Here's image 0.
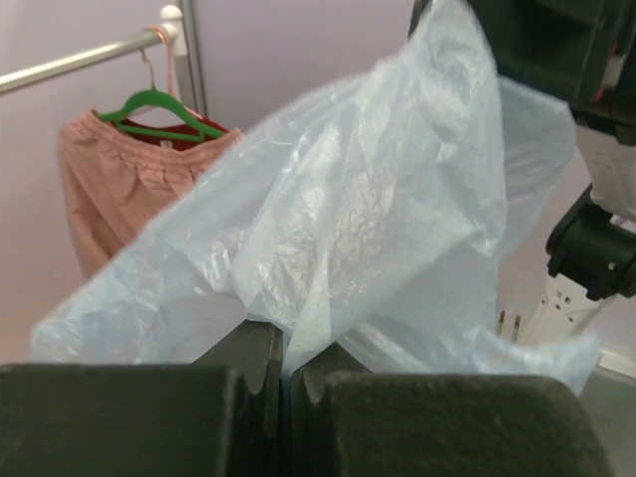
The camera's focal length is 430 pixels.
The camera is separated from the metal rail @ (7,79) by 42.1 centimeters.
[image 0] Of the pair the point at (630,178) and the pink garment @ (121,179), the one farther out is the pink garment @ (121,179).
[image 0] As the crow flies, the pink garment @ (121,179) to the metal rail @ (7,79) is 27.9 centimeters.
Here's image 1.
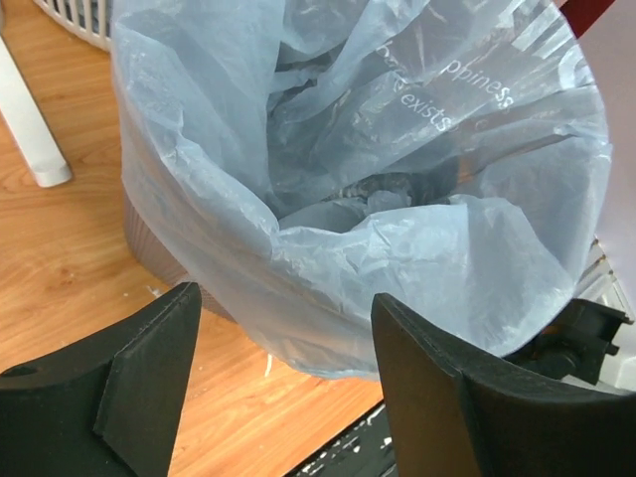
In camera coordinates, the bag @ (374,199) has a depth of 33.4 centimeters.
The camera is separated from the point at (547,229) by 24.1 centimeters.
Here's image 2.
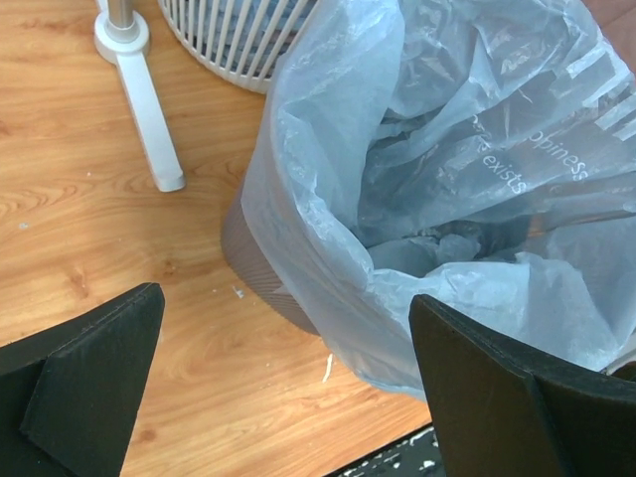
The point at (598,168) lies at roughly 31.1 centimeters from the camera.
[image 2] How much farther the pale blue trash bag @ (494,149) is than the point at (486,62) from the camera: 5.2 centimeters.
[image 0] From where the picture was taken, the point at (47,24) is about 63.9 centimeters away.
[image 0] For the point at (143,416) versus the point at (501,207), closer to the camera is the point at (143,416).
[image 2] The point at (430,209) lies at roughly 35.1 centimeters from the camera.
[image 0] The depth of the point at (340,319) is 9.5 centimeters.
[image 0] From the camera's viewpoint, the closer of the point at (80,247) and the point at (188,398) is the point at (188,398).
